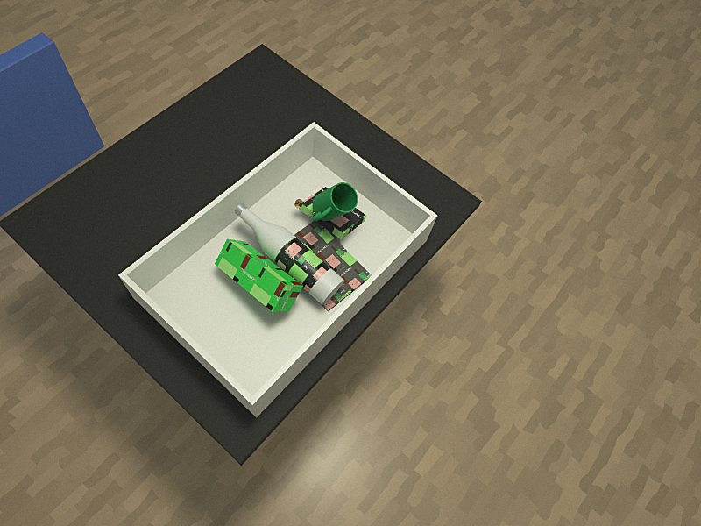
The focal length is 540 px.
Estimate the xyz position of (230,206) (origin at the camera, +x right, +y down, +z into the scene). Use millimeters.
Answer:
(-288, -135, 1282)

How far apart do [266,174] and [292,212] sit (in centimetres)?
11.8

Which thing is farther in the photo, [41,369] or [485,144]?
[485,144]

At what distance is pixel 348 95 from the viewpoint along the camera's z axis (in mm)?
2508

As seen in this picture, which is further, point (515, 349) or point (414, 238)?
point (515, 349)

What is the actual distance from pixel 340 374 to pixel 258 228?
0.833 metres

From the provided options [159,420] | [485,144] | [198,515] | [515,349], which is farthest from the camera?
[485,144]

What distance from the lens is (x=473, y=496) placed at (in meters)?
1.751

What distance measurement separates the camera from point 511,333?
202.8cm

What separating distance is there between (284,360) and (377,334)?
82.4 cm

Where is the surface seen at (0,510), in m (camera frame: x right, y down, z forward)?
(-1.053, 0.745, 1.612)

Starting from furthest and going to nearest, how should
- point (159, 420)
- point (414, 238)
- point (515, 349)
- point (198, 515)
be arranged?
point (515, 349) → point (159, 420) → point (198, 515) → point (414, 238)

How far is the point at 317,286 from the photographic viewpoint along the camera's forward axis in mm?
1195

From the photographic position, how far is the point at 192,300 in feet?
4.063

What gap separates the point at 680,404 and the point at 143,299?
6.220 ft

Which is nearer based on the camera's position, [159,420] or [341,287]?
[341,287]

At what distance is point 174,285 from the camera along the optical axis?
1251mm

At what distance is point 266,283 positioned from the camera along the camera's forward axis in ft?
3.801

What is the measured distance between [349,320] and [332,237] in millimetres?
222

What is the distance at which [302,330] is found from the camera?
1229 millimetres

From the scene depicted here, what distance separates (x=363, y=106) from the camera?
248.6 cm

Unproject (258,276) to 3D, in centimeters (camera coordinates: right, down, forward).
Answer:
(-20.0, 3.0, 117.0)

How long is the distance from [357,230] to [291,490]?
0.904 metres
